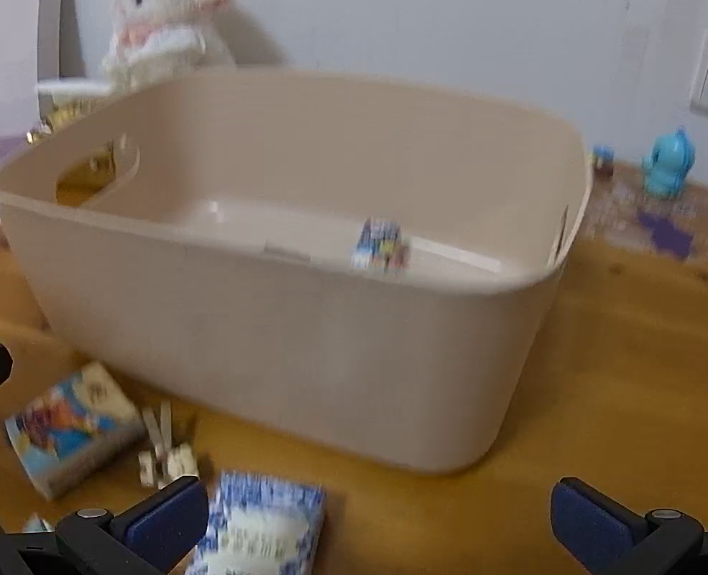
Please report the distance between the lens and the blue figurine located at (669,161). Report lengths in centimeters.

45.3

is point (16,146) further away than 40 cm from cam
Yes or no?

Yes

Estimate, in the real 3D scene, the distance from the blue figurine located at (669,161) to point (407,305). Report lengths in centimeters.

43.6

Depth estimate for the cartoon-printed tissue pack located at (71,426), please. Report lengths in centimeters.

23.0

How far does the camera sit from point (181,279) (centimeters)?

18.8

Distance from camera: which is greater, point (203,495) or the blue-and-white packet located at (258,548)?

blue-and-white packet located at (258,548)

